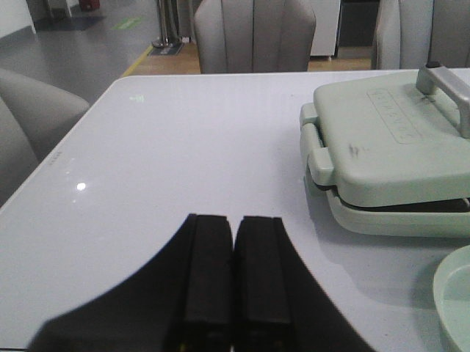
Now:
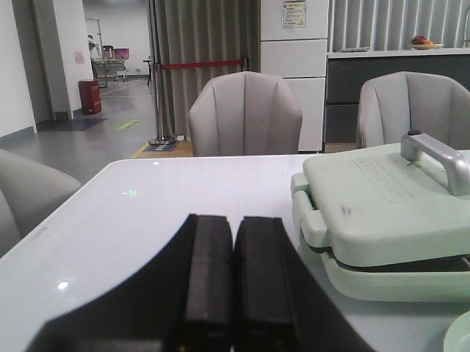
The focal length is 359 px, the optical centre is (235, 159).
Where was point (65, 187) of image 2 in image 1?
[73, 108]
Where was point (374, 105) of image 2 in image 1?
[395, 11]
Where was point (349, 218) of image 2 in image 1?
[356, 159]
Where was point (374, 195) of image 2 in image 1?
[383, 134]
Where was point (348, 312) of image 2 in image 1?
[348, 244]
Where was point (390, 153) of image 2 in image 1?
[405, 84]
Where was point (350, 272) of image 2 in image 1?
[353, 211]
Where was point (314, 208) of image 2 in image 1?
[322, 144]
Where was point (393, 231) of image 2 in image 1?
[398, 175]
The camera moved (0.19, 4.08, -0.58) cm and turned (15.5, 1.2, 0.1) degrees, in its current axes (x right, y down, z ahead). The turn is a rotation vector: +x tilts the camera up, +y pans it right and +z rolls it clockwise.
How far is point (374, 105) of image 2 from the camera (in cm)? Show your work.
Same point in image 1: (395, 11)
Lens distortion: small
Without the rotation = (395, 11) rotated by (-15.5, -1.2, -0.1) degrees = (375, 116)
Shift in y = 116 − 105 = 11 px
Pixels from centre = 116 − 159 = -43 px
Depth = (focal length × move down − pixels from centre × move ahead) ÷ shift = (359 × 4.08 − (-43) × (-0.58)) ÷ 11 = (1464.72 − 24.94) ÷ 11 = 1439.78 ÷ 11 = 130.9 cm
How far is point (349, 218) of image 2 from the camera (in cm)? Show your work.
Same point in image 1: (356, 159)
Lens distortion: small
Without the rotation = (356, 159) rotated by (-15.5, -1.2, -0.1) degrees = (352, 258)
Shift in y = 258 − 218 = 40 px
Pixels from centre = 258 − 159 = 99 px
Depth = (focal length × move down − pixels from centre × move ahead) ÷ shift = (359 × 4.08 − 99 × (-0.58)) ÷ 40 = (1464.72 − (-57.42)) ÷ 40 = 1522.14 ÷ 40 = 38.1 cm
